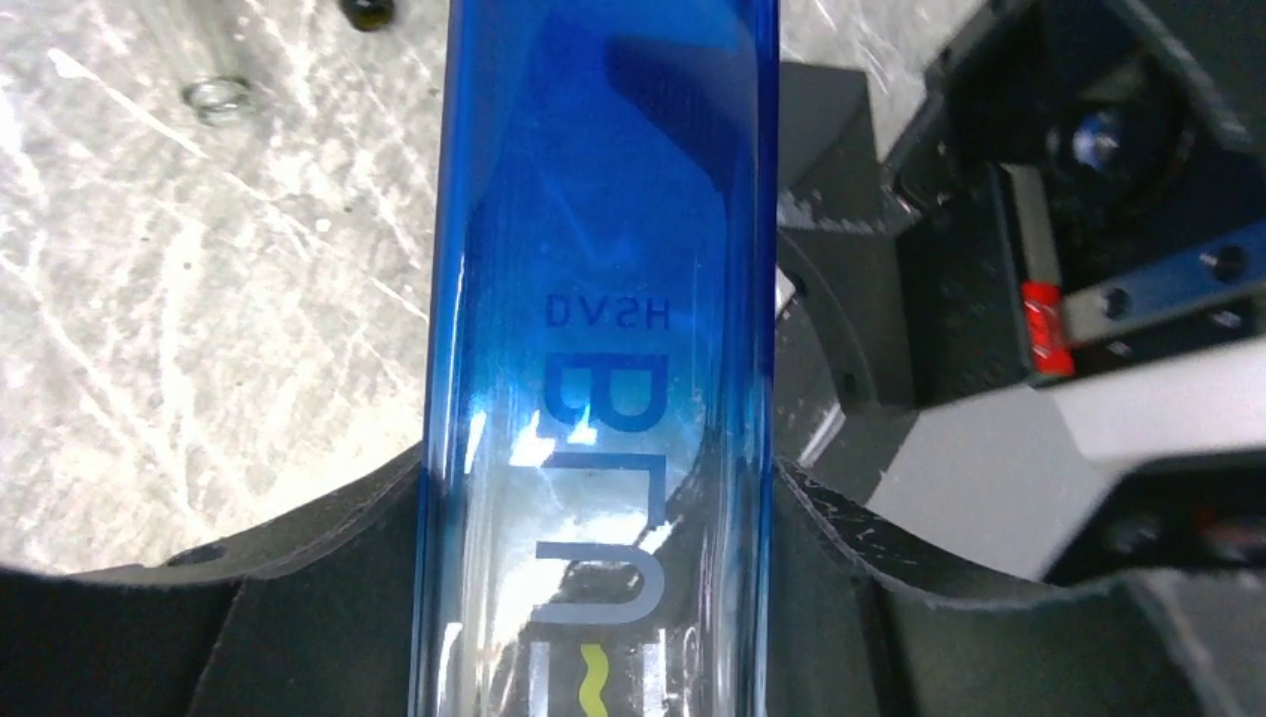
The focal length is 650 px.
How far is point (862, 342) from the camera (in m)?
0.172
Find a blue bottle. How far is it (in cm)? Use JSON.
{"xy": [594, 508], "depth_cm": 10.2}
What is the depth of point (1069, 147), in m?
0.136
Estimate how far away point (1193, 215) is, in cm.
11.5
